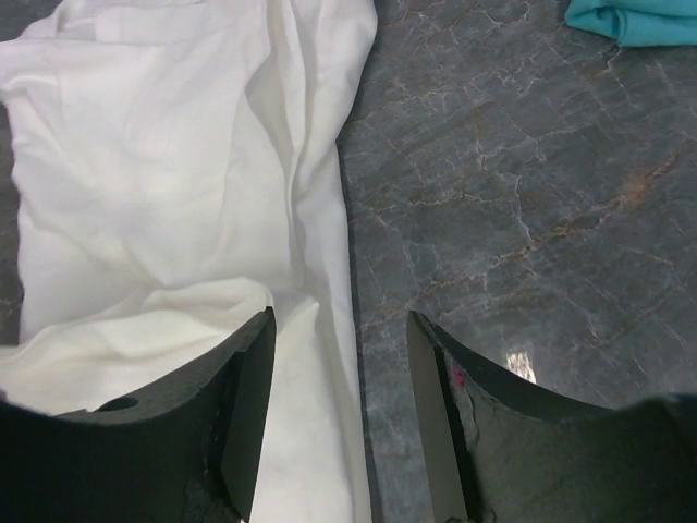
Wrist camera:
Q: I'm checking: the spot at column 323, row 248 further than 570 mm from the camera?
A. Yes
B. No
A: B
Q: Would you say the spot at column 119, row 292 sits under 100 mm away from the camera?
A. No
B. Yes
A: A
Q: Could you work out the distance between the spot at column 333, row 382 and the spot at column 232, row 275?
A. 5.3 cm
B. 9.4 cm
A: B
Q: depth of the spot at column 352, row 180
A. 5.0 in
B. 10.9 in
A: B
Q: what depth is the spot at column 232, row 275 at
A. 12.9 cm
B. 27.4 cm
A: B
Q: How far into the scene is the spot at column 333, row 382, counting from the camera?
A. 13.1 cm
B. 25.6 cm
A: B
